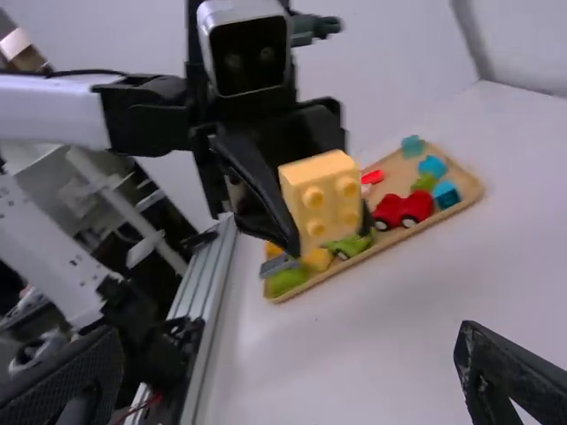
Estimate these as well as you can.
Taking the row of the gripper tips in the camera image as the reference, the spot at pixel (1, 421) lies below it.
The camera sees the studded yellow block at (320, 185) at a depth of 0.15 metres.
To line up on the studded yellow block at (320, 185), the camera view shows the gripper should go up.
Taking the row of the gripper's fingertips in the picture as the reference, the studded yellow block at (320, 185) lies above it.
